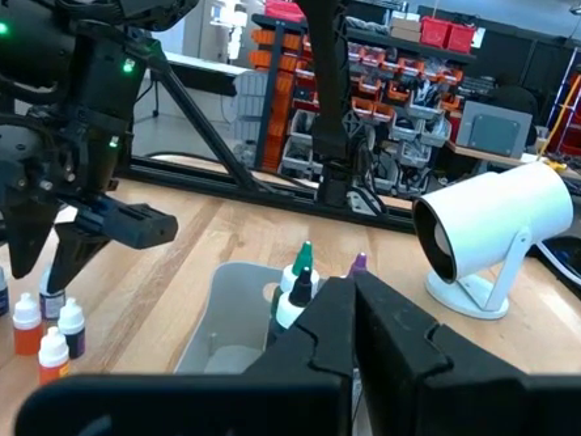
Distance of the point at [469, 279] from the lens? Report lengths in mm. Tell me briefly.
The point at [469, 279] is at a depth of 520mm.
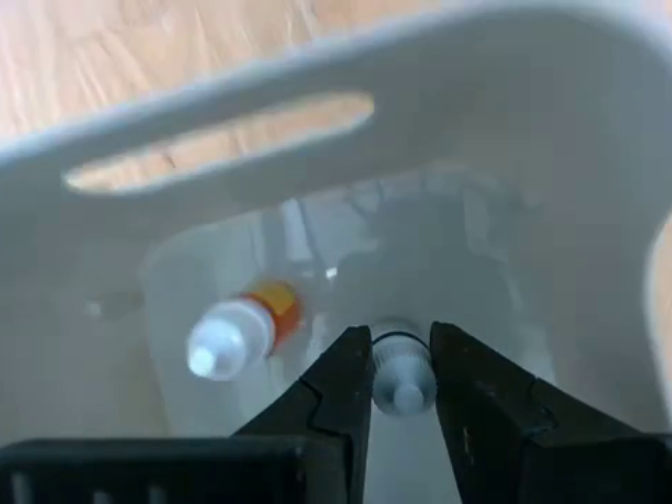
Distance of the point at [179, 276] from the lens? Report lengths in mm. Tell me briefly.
The point at [179, 276] is at a depth of 150mm.
